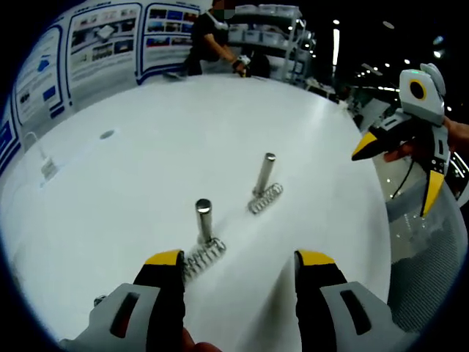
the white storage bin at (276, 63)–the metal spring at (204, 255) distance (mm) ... 2435
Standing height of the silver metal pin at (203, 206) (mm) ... 58
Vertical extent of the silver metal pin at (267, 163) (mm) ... 57
